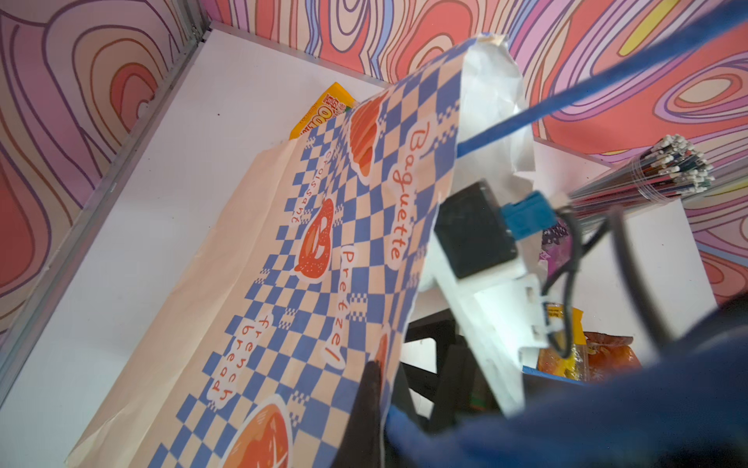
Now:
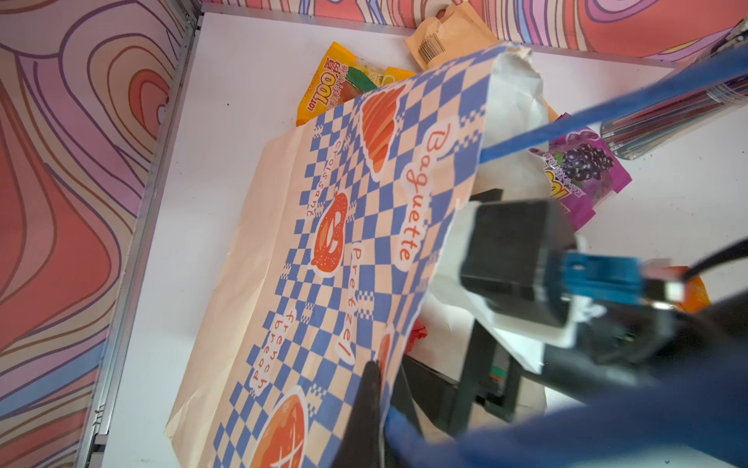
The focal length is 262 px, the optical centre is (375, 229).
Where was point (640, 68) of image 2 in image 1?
[586, 162]
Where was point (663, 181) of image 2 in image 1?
[605, 258]
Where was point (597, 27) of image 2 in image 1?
[556, 123]
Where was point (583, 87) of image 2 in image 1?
[543, 169]
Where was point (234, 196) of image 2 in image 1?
[205, 205]
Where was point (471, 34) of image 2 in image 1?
hidden
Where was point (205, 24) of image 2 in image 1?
[210, 39]
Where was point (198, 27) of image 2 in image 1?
[202, 40]
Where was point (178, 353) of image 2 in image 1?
[93, 374]
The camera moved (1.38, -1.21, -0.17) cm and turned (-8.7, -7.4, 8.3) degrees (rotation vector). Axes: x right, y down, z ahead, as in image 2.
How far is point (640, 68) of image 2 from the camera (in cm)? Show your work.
Match in image 1: (586, 162)
Lens distortion: small, but non-square pixels can throw off triangulation
Depth: about 50.7 cm
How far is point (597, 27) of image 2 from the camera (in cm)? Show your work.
Match in image 1: (556, 123)
Lens distortion: small, but non-square pixels can throw off triangulation
Depth: about 48.5 cm
